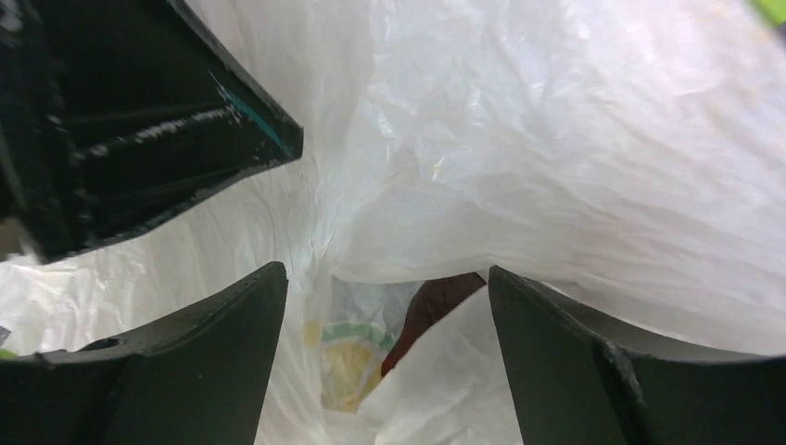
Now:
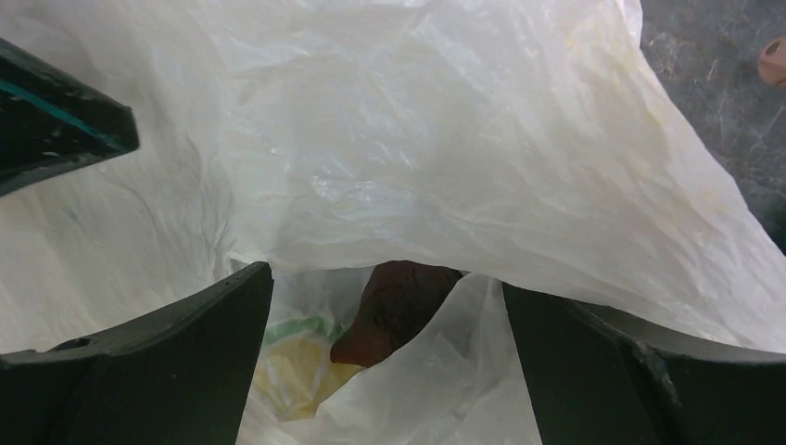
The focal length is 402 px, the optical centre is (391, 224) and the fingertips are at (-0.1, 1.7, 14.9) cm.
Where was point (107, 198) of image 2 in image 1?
[242, 205]
